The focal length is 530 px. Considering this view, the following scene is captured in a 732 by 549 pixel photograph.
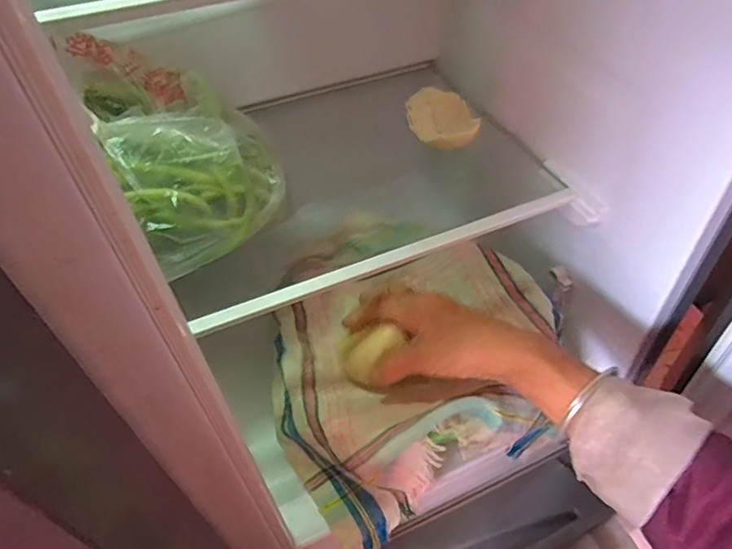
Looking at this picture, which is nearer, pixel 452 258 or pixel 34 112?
pixel 34 112

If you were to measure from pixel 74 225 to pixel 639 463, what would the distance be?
1.019 feet

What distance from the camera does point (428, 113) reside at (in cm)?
47.7

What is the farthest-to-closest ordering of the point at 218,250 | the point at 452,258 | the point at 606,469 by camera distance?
1. the point at 452,258
2. the point at 218,250
3. the point at 606,469

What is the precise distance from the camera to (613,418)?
0.314m

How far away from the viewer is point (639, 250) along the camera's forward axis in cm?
39.2

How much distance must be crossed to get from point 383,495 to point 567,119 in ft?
1.091

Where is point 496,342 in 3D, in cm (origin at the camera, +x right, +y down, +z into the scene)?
(8.8, 4.6, 35.3)

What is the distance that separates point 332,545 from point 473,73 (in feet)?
1.472

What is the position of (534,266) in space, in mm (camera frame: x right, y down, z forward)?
(180, -8, 555)

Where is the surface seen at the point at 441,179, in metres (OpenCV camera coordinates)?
(0.090, -0.113, 0.624)

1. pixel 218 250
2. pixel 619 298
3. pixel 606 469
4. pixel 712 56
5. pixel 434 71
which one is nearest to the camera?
pixel 712 56

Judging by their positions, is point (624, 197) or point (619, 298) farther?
point (619, 298)

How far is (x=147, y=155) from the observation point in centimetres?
34.8

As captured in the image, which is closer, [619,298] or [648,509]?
[648,509]

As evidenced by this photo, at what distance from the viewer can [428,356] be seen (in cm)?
37.7

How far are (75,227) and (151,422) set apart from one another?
10.8 centimetres

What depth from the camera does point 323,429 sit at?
403 millimetres

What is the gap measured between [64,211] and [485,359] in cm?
27.1

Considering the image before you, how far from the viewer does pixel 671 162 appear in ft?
1.119

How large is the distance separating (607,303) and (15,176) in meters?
0.431

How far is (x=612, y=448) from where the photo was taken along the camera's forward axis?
0.317 meters

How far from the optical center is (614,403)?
315 mm
